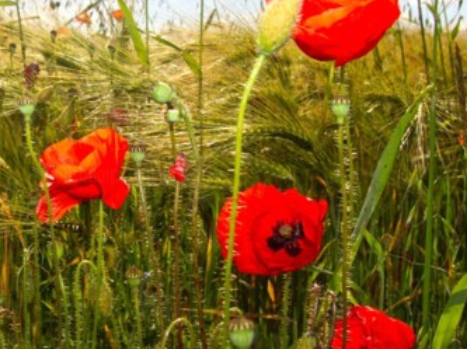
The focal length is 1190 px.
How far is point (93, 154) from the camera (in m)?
0.48
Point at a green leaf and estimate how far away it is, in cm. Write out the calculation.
Position in the image: (386, 167)
Endpoints: (354, 238), (427, 89)
Size in the image = sqrt((427 - 354)^2 + (238 - 89)^2) = 166 px
Physical size ≈ 6.2 cm
Depth = focal length * physical size / size in the image = 1190 * 6.2 / 166 = 44.4 cm
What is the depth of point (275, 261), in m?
0.50
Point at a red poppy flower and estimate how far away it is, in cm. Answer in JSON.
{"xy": [340, 21], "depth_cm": 44.4}
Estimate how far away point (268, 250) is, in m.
0.51
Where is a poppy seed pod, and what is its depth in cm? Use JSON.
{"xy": [279, 18], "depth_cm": 37.2}
